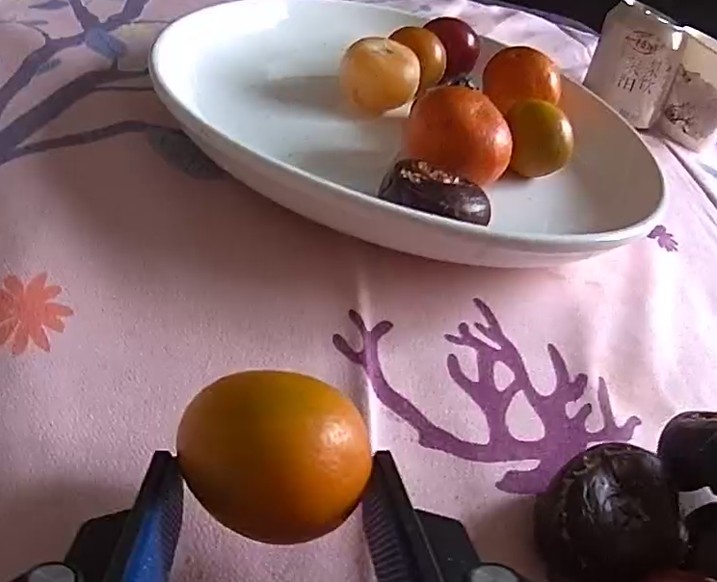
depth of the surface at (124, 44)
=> Close to 0.320 m.
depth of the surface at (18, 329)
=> Close to 0.156 m.
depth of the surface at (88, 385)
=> Close to 0.149 m.
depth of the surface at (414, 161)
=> Close to 0.219 m.
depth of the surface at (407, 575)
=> Close to 0.083 m.
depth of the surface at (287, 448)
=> Close to 0.100 m.
